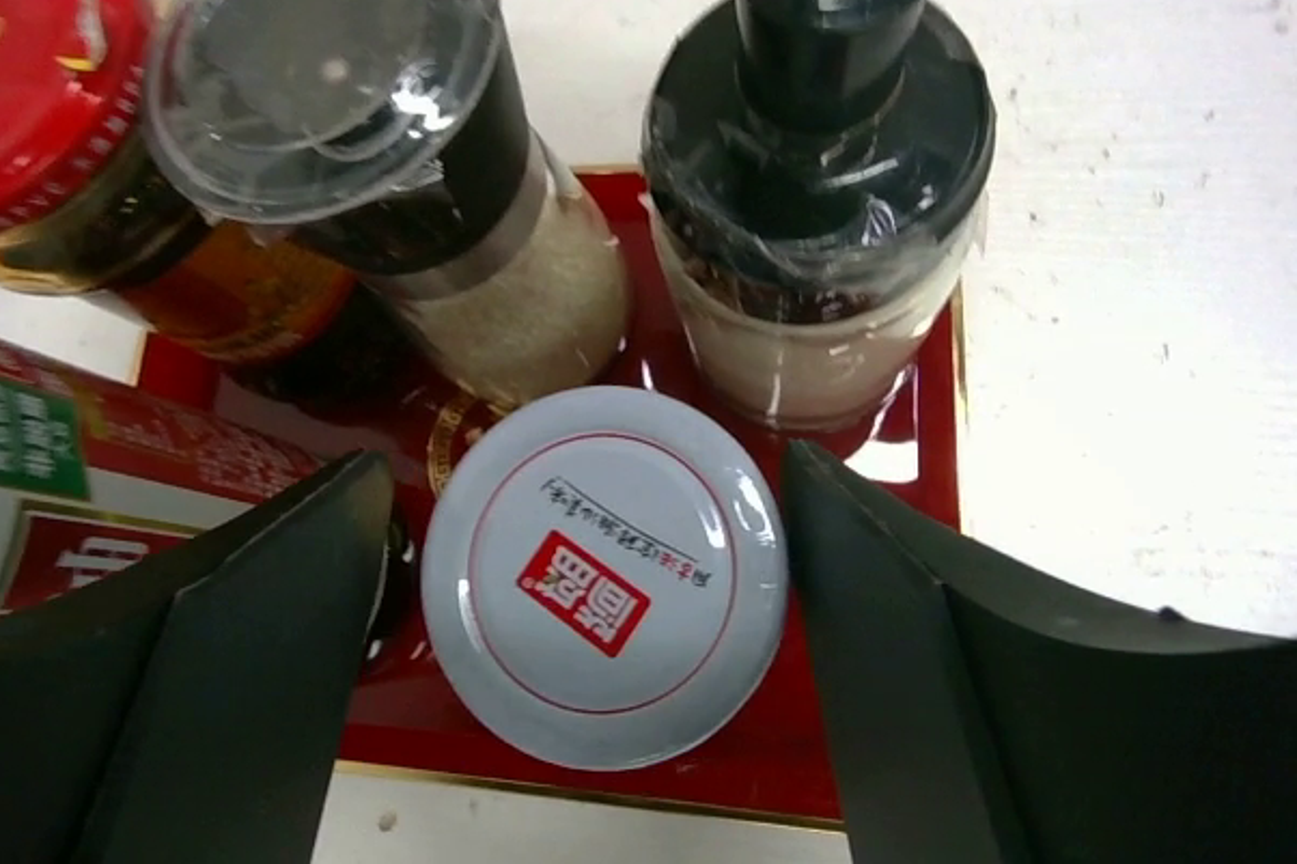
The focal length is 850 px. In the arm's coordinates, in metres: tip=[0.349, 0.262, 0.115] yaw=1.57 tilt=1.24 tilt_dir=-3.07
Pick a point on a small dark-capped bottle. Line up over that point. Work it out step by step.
Small dark-capped bottle: at (824, 132)
Where the gripper would land: (583, 464)
Offset right in the picture ≈ 0.045 m
Offset up in the picture ≈ 0.040 m
Picture right, in the arm's axes = (cos(yaw), sin(yaw)) = (cos(1.57), sin(1.57)) = (0.001, 1.000)
Picture up, in the arm's axes = (-sin(yaw), cos(yaw)) = (-1.000, 0.001)
Move = offset right * picture right + offset up * picture up = 0.045 * (0.001, 1.000) + 0.040 * (-1.000, 0.001) = (-0.040, 0.045) m
Goal = tip + move = (0.349, 0.262) + (-0.040, 0.045) = (0.309, 0.307) m
Length of the move = sqrt((-0.040)^2 + 0.045^2) = 0.060 m
Already lined up (within 0.02 m)? 0.060 >= 0.02, so no
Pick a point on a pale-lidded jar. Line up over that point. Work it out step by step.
Pale-lidded jar: at (604, 574)
Where the gripper would land: (583, 464)
Offset right in the picture ≈ 0.004 m
Offset up in the picture ≈ -0.019 m
Picture right, in the arm's axes = (cos(yaw), sin(yaw)) = (cos(1.57), sin(1.57)) = (0.001, 1.000)
Picture up, in the arm's axes = (-sin(yaw), cos(yaw)) = (-1.000, 0.001)
Move = offset right * picture right + offset up * picture up = 0.004 * (0.001, 1.000) + (-0.019) * (-1.000, 0.001) = (0.019, 0.004) m
Goal = tip + move = (0.349, 0.262) + (0.019, 0.004) = (0.368, 0.266) m
Length of the move = sqrt(0.019^2 + 0.004^2) = 0.019 m
Already lined up (within 0.02 m)? 0.019 < 0.02, so yes
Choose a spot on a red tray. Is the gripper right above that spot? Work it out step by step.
Red tray: at (785, 746)
Where the gripper would land: (583, 464)
Offset right in the picture ≈ 0.028 m
Offset up in the picture ≈ -0.053 m
Picture right, in the arm's axes = (cos(yaw), sin(yaw)) = (cos(1.57), sin(1.57)) = (0.001, 1.000)
Picture up, in the arm's axes = (-sin(yaw), cos(yaw)) = (-1.000, 0.001)
Move = offset right * picture right + offset up * picture up = 0.028 * (0.001, 1.000) + (-0.053) * (-1.000, 0.001) = (0.053, 0.028) m
Goal = tip + move = (0.349, 0.262) + (0.053, 0.028) = (0.402, 0.290) m
Length of the move = sqrt(0.053^2 + 0.028^2) = 0.060 m
Lined up (within 0.02 m)? 0.060 >= 0.02, so no
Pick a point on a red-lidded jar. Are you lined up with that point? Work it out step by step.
Red-lidded jar: at (16, 67)
Where the gripper would land: (583, 464)
Offset right in the picture ≈ -0.084 m
Offset up in the picture ≈ 0.060 m
Picture right, in the arm's axes = (cos(yaw), sin(yaw)) = (cos(1.57), sin(1.57)) = (0.001, 1.000)
Picture up, in the arm's axes = (-sin(yaw), cos(yaw)) = (-1.000, 0.001)
Move = offset right * picture right + offset up * picture up = -0.084 * (0.001, 1.000) + 0.060 * (-1.000, 0.001) = (-0.060, -0.084) m
Goal = tip + move = (0.349, 0.262) + (-0.060, -0.084) = (0.289, 0.178) m
Length of the move = sqrt((-0.060)^2 + (-0.084)^2) = 0.103 m
Lined up (within 0.02 m)? 0.103 >= 0.02, so no
